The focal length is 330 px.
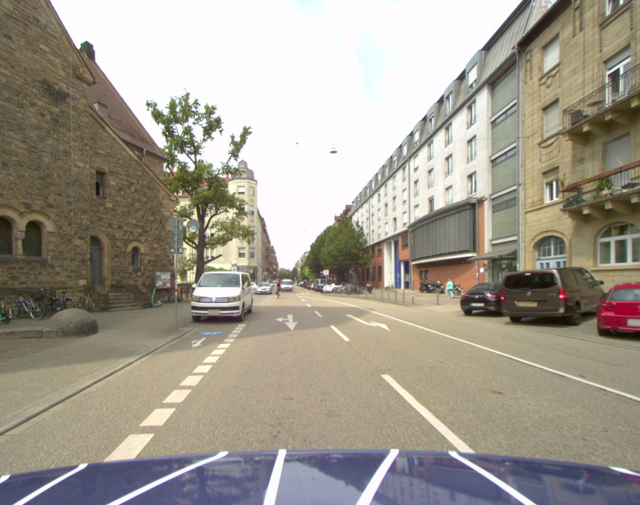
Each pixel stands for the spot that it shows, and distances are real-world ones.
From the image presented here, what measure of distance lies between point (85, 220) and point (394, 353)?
47.1 ft

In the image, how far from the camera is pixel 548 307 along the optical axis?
11280 mm

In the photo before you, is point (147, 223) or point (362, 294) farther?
point (362, 294)

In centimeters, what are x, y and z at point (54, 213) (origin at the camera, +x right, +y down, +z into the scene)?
(-1102, -163, 1278)

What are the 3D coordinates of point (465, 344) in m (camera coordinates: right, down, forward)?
(3.76, 2.45, 9.04)

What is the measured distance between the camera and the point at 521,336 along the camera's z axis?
10.6 meters

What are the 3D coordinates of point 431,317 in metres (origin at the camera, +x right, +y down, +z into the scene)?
(5.03, 3.05, 15.77)

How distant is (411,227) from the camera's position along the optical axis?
3825 cm

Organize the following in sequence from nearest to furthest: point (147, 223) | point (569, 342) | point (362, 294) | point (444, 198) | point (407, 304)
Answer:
point (569, 342), point (147, 223), point (407, 304), point (444, 198), point (362, 294)

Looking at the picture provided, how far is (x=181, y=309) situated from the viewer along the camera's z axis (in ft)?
55.2

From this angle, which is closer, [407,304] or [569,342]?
[569,342]

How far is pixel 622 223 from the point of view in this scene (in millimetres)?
15888

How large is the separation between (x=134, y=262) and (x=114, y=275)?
327 cm

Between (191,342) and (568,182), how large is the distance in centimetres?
2006

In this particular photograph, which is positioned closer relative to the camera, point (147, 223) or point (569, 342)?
point (569, 342)

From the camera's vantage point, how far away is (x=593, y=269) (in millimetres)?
16796

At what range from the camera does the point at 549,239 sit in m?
20.6

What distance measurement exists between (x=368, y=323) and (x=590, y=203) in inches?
444

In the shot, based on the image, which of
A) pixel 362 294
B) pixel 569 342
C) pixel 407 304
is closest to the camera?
pixel 569 342

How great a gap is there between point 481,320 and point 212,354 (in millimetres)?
11276

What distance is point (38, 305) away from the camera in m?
10.3

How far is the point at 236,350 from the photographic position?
7657 millimetres

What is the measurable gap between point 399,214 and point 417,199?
590 centimetres
